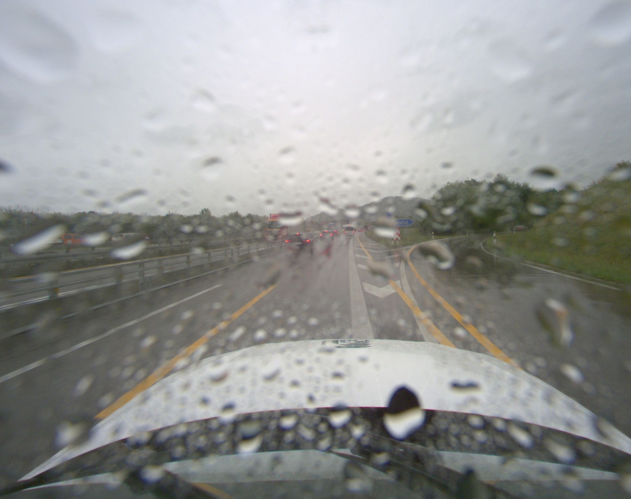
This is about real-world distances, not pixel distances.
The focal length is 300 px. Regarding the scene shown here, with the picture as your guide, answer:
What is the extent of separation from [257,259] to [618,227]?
728 inches

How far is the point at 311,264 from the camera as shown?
18.0 meters

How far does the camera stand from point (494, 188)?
228ft

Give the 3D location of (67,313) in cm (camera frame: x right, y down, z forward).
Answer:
(-448, 112, 594)

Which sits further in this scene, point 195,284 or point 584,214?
point 584,214

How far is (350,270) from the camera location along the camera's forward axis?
36.2 ft

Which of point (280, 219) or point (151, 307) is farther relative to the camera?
point (280, 219)

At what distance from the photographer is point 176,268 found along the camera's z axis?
937 centimetres

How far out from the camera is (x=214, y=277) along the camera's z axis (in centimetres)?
1195

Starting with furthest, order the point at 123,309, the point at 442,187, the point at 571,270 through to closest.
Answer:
1. the point at 442,187
2. the point at 571,270
3. the point at 123,309

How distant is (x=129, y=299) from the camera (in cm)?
741

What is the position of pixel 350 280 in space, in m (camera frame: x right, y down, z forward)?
(1.09, 0.90, 8.81)

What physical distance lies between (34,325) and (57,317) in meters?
0.30

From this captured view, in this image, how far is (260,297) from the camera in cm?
695

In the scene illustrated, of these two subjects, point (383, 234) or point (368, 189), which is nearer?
point (383, 234)

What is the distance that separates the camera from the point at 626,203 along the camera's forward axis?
1559cm

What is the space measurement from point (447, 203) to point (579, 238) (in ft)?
154

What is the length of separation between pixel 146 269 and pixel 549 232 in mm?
27150

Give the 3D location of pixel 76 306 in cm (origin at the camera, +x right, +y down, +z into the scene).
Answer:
(-441, 102, 605)

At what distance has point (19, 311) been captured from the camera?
5.05 metres

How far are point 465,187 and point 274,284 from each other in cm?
6743

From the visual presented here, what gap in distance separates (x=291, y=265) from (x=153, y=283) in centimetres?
989

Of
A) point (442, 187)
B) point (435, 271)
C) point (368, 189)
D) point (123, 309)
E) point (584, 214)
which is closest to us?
point (123, 309)
